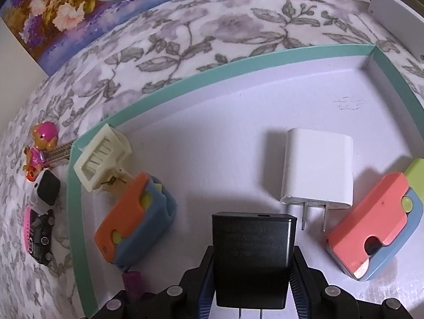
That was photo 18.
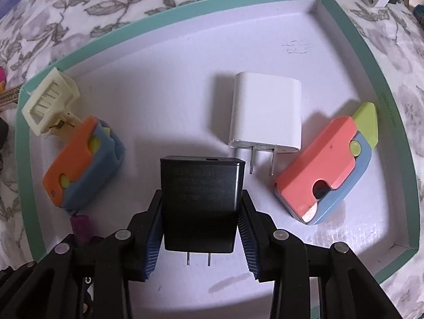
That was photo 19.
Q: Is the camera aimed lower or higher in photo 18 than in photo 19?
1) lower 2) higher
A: 2) higher
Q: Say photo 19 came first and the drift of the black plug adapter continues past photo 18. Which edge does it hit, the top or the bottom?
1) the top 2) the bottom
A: 2) the bottom
